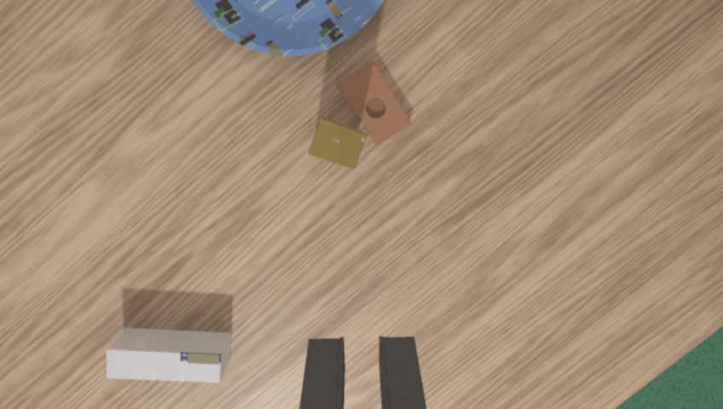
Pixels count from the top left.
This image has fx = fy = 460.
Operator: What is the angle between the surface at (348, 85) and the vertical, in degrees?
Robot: 90
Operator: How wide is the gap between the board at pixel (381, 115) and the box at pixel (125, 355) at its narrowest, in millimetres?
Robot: 230
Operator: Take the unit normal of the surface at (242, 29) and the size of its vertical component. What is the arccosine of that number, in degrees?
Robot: 32
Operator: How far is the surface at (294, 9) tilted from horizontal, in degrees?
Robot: 0
